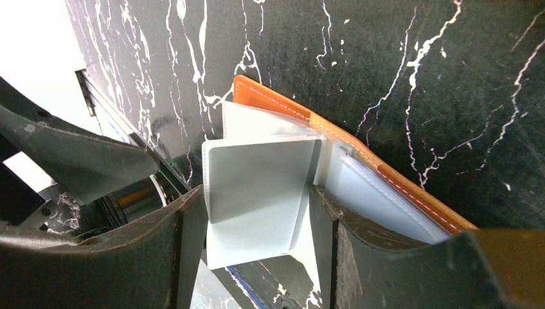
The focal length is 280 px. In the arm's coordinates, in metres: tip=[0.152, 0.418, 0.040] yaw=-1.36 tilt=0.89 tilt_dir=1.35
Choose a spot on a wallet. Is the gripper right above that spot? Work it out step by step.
Wallet: pixel (285, 151)
Spot straight below the gripper: (258, 190)
Offset right in the image ≈ 0.015 m
Offset up in the image ≈ 0.029 m
Image right, in the arm's axes = (cos(yaw), sin(yaw)) = (cos(-1.36), sin(-1.36)) = (0.209, -0.978)
Image up, in the arm's axes = (-sin(yaw), cos(yaw)) = (0.978, 0.209)
Move = offset right × image right + offset up × image up = 0.015 × (0.209, -0.978) + 0.029 × (0.978, 0.209) = (0.031, -0.009) m
New position = tip + move = (0.152, 0.418) + (0.031, -0.009) = (0.183, 0.409) m
Distance to move = √(0.031² + (-0.009)²) = 0.032 m
Lined up (within 0.02 m)? 0.032 ≥ 0.02, so no
